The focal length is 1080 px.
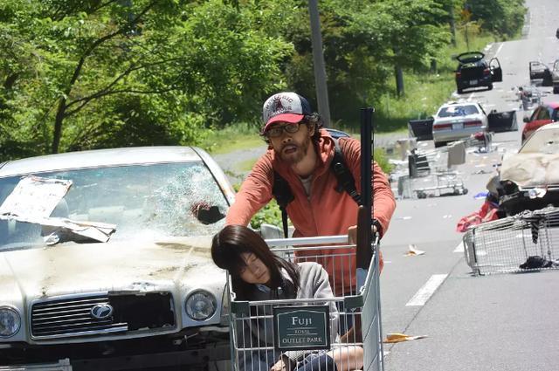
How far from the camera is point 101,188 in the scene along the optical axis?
24.2 feet

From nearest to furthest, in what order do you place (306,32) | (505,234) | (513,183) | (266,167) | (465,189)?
(266,167) → (505,234) → (513,183) → (465,189) → (306,32)

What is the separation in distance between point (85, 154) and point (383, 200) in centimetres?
351

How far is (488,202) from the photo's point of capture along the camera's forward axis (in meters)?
17.5

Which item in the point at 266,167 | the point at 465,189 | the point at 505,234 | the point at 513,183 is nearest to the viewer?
the point at 266,167

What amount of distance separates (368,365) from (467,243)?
756 cm

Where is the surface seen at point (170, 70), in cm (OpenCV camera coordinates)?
(-165, -175, 1630)

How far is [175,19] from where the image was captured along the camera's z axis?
16.4 meters

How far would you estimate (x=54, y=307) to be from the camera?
18.9 feet

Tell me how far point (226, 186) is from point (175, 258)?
124cm

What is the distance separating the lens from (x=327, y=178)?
5289 mm

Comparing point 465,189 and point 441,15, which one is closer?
point 465,189

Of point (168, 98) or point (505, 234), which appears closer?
point (505, 234)

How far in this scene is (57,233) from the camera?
698 cm

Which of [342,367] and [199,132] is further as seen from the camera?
[199,132]

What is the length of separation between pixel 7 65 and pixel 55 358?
8.29 meters

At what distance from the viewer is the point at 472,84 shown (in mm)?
59219

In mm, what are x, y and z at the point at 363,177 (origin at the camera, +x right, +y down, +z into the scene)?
(340, -32, 4332)

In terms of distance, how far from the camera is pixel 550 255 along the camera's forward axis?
12328 millimetres

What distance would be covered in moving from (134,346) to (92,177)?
1.92 meters

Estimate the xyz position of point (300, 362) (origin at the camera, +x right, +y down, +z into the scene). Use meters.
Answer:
(0.08, 0.72, 4.35)

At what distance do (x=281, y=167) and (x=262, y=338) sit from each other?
115cm

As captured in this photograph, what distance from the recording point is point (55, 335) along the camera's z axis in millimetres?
5766
